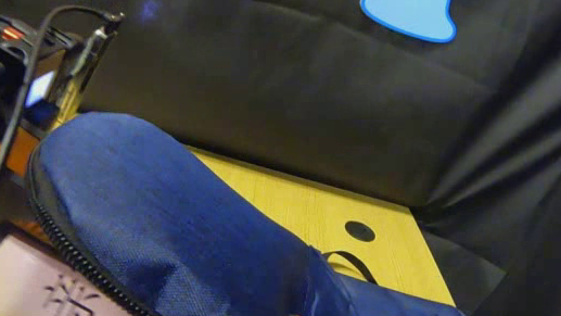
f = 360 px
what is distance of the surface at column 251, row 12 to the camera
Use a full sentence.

The surface at column 251, row 12 has a depth from the camera of 19.7 in.

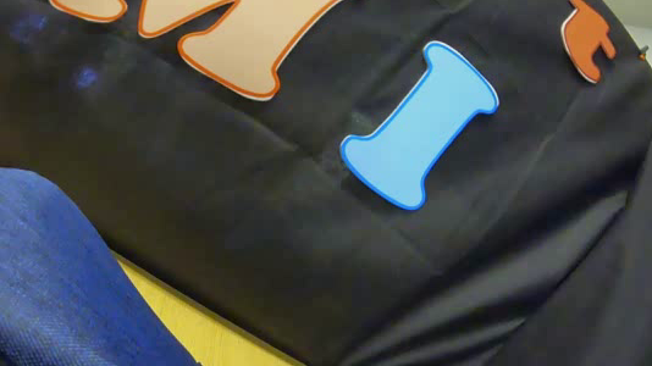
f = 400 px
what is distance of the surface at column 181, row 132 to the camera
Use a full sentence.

The surface at column 181, row 132 has a depth from the camera of 20.8 in.

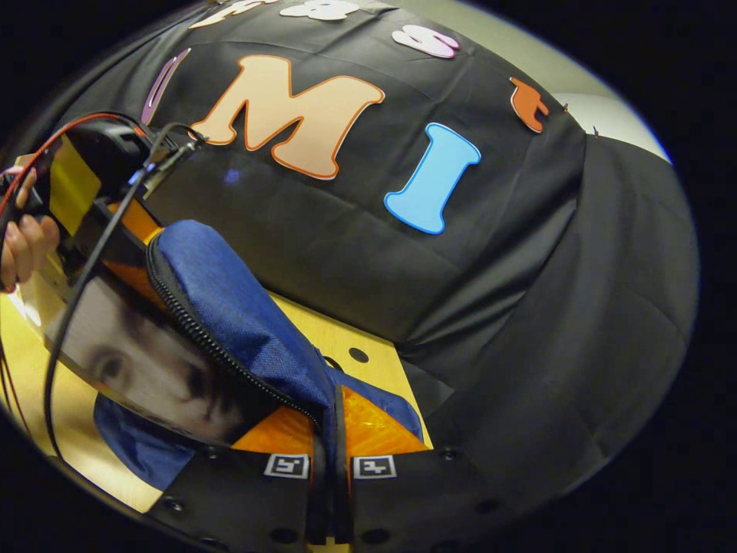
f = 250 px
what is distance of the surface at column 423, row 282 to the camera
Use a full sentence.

The surface at column 423, row 282 has a depth from the camera of 24.8 in.

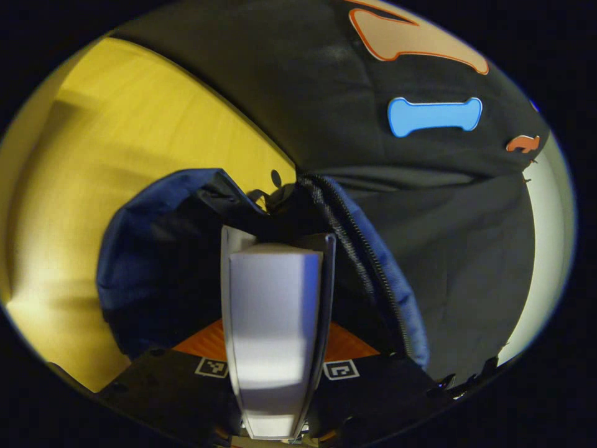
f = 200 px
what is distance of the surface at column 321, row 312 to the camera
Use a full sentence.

The surface at column 321, row 312 has a depth from the camera of 2.4 in.

